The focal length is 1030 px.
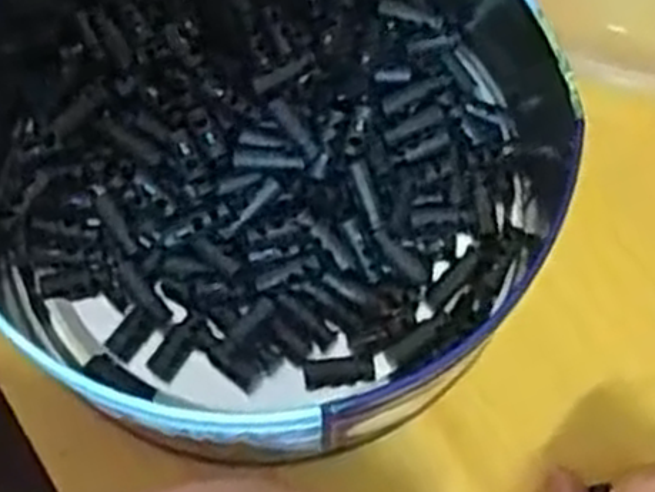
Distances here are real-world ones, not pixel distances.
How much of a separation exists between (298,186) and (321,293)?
3.8 cm

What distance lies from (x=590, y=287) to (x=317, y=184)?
4.18 inches

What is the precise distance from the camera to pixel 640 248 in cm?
37.7

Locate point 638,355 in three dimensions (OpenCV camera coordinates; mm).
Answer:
(110, 39, 369)

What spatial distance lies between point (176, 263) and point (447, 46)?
129 mm

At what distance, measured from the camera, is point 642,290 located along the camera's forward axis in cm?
37.4

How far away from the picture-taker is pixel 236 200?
13.94 inches

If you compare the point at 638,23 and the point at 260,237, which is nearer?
the point at 260,237

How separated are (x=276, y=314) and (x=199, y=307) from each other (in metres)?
0.027

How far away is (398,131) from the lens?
0.369 metres

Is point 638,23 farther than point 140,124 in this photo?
Yes

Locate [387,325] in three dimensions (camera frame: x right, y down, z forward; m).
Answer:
(0.021, 0.027, 0.360)

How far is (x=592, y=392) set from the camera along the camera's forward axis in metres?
0.365

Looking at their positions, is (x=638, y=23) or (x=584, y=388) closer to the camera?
(x=584, y=388)

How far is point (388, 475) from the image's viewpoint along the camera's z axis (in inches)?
14.01

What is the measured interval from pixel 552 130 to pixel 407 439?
0.126m

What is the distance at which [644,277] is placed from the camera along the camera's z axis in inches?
14.76

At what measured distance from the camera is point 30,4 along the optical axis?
0.356m

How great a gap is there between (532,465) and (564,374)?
3.4cm

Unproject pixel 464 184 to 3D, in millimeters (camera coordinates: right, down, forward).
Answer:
(50, -22, 370)

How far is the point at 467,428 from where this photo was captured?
0.359 m
